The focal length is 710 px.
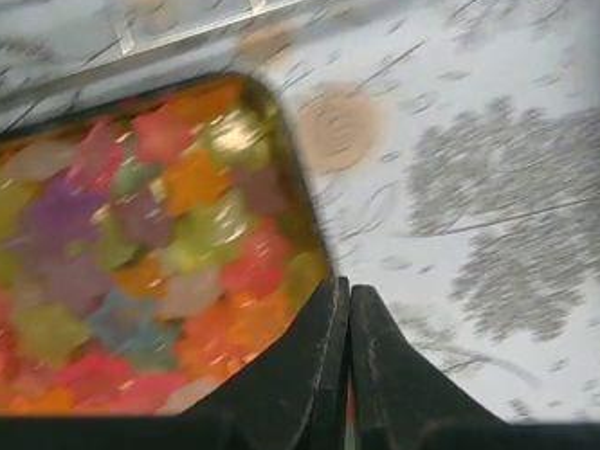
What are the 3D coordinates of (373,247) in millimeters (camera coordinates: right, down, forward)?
(26, 8, 246)

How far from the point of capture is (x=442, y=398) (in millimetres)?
86

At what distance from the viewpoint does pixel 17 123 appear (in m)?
0.226

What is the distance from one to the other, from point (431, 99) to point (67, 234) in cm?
12.8

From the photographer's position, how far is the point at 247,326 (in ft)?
0.753

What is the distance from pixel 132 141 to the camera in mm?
220

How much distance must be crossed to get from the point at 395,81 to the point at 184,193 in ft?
0.269

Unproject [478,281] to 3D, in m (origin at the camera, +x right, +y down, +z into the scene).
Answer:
(0.065, 0.020, 0.252)

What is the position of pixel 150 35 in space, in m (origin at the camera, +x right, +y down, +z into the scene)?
(-0.048, -0.061, 0.231)

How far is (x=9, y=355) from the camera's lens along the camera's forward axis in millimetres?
217

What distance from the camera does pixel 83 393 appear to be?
0.221m

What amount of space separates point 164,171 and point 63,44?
53 millimetres

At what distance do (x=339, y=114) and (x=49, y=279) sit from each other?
0.106 meters

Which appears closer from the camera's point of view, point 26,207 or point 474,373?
point 26,207

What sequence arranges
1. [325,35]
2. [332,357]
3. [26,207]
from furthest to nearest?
[325,35]
[26,207]
[332,357]

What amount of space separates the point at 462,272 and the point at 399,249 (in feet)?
0.083

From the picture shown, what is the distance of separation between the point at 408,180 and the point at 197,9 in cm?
9.1

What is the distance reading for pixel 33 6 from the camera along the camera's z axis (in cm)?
22.6

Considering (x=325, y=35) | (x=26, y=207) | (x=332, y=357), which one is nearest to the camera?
(x=332, y=357)

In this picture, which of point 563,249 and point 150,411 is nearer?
point 150,411

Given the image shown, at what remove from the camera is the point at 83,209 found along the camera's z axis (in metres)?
0.218

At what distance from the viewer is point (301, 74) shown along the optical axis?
0.784 ft

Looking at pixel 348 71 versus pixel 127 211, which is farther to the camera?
pixel 348 71
